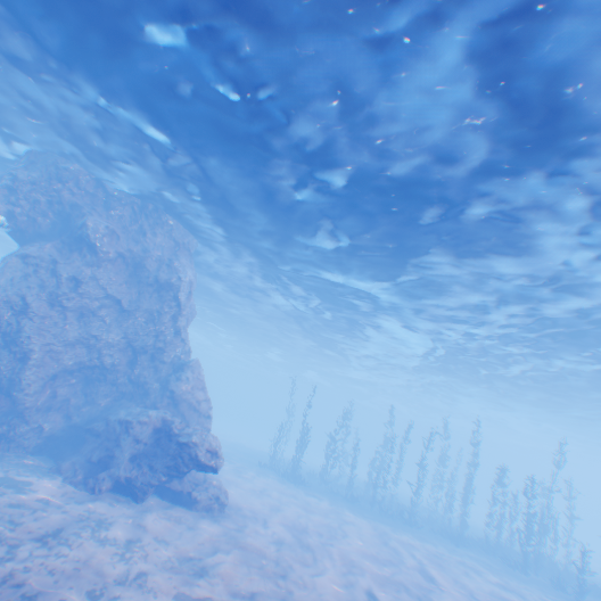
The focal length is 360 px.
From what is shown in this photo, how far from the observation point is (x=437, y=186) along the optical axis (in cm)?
1222

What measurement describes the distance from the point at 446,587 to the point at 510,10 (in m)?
18.3

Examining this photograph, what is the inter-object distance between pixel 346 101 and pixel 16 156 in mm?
17657

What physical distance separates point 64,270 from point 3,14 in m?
8.69

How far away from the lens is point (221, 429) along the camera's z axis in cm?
5149

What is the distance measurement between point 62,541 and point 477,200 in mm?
15242

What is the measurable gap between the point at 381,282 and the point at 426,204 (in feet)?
24.1

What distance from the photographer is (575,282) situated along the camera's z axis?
49.9 ft

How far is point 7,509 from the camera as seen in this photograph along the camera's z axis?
885 centimetres

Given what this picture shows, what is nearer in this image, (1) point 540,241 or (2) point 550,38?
(2) point 550,38

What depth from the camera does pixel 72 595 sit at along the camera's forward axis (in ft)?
21.2

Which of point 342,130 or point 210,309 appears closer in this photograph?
point 342,130

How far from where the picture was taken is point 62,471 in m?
12.7

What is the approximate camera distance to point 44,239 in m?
16.6

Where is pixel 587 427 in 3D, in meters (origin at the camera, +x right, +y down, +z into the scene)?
(29.81, 13.35, 39.32)

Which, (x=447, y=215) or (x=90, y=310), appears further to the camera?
(x=90, y=310)

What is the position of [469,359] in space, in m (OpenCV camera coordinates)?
(12.85, 4.57, 28.63)

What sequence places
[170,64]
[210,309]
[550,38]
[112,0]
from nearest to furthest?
[550,38]
[112,0]
[170,64]
[210,309]

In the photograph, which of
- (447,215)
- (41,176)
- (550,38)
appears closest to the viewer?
(550,38)

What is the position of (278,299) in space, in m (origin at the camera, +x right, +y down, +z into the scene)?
(-1.80, 0.01, 28.25)

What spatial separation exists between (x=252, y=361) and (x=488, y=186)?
2475 inches

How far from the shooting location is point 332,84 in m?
9.80

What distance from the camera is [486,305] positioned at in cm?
1925
